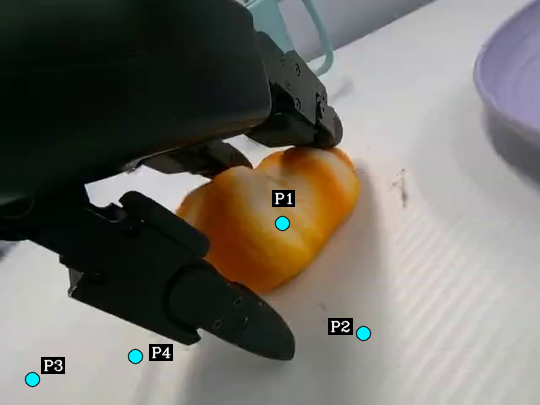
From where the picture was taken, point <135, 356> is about 0.18 m away.
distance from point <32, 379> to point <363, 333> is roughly 0.22 m
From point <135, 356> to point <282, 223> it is 0.12 m.
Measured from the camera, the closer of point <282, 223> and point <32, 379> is point <282, 223>.
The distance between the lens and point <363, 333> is 0.12 m.
